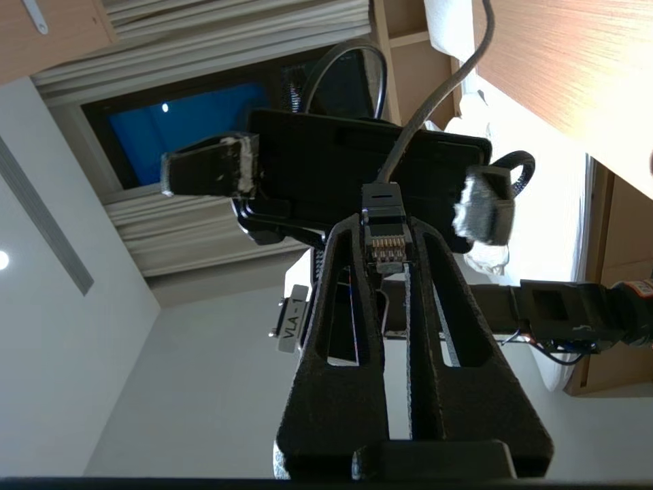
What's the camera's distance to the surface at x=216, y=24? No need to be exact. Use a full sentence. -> In camera coordinates, the surface at x=216, y=24 has a depth of 2.2 m.
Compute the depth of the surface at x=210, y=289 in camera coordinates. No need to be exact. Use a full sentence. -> The camera is separated from the surface at x=210, y=289 by 3.0 m.
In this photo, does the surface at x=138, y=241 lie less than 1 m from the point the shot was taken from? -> No
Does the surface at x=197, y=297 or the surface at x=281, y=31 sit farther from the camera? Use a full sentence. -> Of the two, the surface at x=197, y=297 and the surface at x=281, y=31, the farther is the surface at x=197, y=297.
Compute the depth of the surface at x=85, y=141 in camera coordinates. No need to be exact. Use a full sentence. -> The camera depth at the surface at x=85, y=141 is 2.6 m.
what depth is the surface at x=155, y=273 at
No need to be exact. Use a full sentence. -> Measured from the camera, the surface at x=155, y=273 is 3.0 m away.
